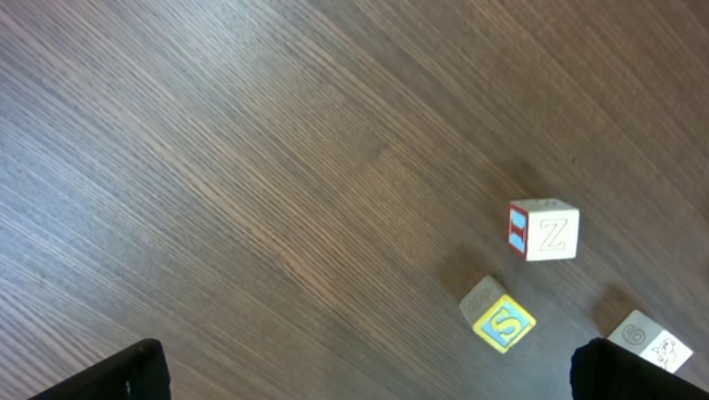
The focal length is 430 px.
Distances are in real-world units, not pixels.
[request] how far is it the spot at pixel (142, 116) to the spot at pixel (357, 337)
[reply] 186 mm
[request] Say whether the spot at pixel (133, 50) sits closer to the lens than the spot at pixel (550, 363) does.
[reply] yep
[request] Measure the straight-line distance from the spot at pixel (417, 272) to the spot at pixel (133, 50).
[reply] 208 mm
